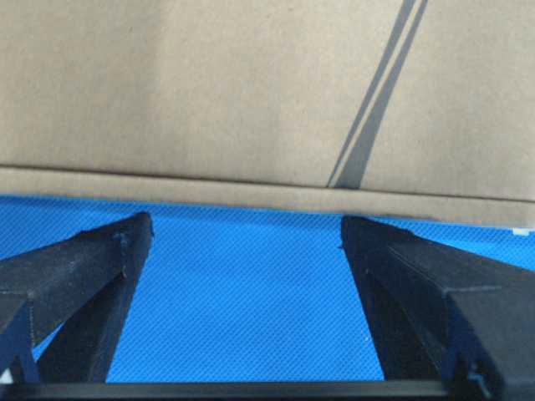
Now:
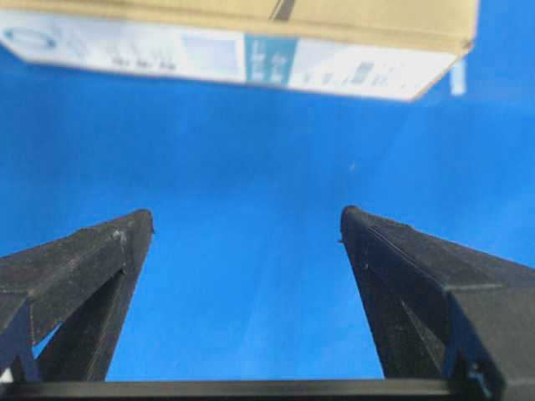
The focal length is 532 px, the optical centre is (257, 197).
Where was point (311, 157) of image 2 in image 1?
[320, 319]
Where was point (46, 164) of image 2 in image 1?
out of view
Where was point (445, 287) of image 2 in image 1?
on the gripper
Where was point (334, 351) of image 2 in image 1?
out of view
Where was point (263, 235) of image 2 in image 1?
out of view
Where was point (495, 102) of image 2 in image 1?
out of view
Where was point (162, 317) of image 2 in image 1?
out of view
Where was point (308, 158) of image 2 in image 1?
[316, 321]
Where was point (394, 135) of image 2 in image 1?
hidden
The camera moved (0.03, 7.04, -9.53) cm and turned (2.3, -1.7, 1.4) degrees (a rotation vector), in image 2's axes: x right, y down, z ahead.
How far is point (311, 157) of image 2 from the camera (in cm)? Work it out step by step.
Match in image 1: (320, 319)
Lens distortion: small
With the camera's turn undone = (320, 319) rotated by (-2.3, 1.7, -1.4) degrees = (340, 340)
Disparity in y = 340 - 157 = 183 px
Pixels from centre = 340 - 197 = 143 px
Depth = (focal length × move down - pixels from centre × move ahead) / disparity = (532 × 7.04 - 143 × (-9.53)) / 183 = (3745.28 - (-1362.79)) / 183 = 5108.07 / 183 = 27.9 cm
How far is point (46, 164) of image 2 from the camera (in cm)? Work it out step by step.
Match in image 1: out of view, so can't triangulate
Estimated depth ≈ 27.5 cm
